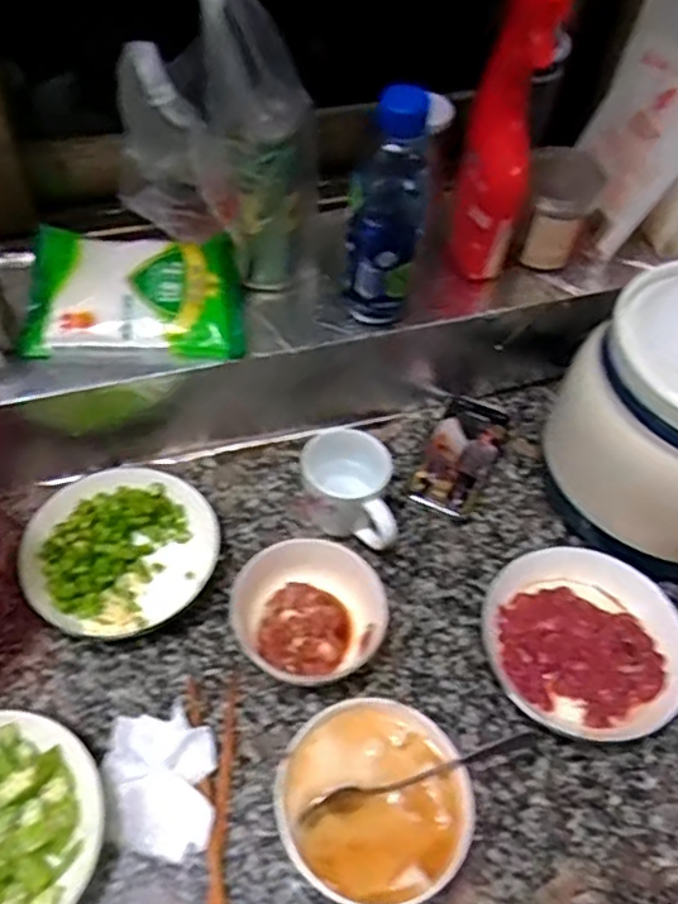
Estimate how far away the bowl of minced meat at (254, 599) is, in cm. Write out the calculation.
Edge pixels: (229, 612), (389, 612)
Real size: about 13.9 cm
Apparent size = 389 - 229 = 160 px
Focal length: about 740 px
Depth = focal length * real size / apparent size = 740 * 13.9 / 160 = 64.3 cm
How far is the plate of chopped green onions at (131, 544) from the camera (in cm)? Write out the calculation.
Edge pixels: (18, 554), (220, 554)
Real size: about 19.1 cm
Apparent size = 220 - 18 = 202 px
Depth = focal length * real size / apparent size = 740 * 19.1 / 202 = 70.0 cm
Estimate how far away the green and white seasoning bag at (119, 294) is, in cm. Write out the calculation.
Edge pixels: (29, 292), (243, 296)
Real size: about 20.6 cm
Apparent size = sqrt((243 - 29)^2 + (296 - 292)^2) = 214 px
Depth = focal length * real size / apparent size = 740 * 20.6 / 214 = 71.2 cm
